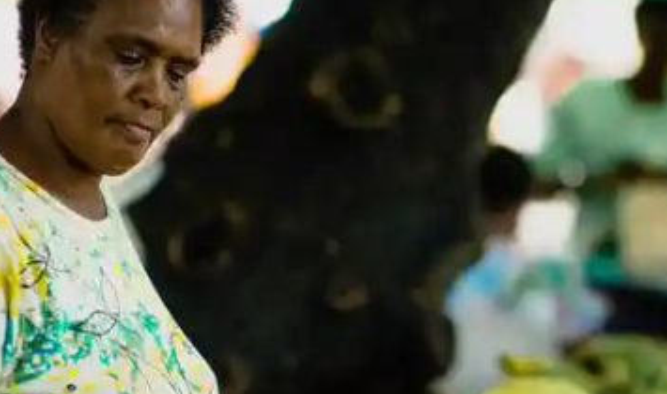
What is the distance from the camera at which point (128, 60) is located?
2.72 meters

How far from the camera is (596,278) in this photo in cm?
904

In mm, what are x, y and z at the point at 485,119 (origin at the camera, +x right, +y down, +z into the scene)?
(424, -217, 5360)

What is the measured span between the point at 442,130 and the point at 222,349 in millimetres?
857

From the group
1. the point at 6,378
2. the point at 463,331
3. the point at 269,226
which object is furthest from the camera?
the point at 463,331

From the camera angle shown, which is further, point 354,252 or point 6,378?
point 354,252

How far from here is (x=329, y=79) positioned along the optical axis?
5.17 m

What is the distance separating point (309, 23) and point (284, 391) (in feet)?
3.28

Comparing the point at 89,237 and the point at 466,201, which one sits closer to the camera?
the point at 89,237

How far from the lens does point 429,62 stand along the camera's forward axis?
5.25 metres

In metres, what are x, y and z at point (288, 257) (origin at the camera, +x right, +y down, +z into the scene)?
(-0.12, 0.16, 5.17)

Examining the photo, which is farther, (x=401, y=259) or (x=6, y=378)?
(x=401, y=259)

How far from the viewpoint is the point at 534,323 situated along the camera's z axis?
7.99 m

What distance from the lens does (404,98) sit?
5228mm

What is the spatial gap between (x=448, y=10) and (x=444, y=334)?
0.89 m

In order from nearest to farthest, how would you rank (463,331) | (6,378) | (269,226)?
(6,378), (269,226), (463,331)

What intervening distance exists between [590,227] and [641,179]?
45cm

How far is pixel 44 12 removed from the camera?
2774 mm

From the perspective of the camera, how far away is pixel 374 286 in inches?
206

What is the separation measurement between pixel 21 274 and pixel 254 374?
2575 mm

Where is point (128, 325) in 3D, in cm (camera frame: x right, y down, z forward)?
(-29, 18, 273)

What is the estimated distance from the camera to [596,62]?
15772 millimetres

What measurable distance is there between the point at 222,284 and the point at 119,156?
239 centimetres
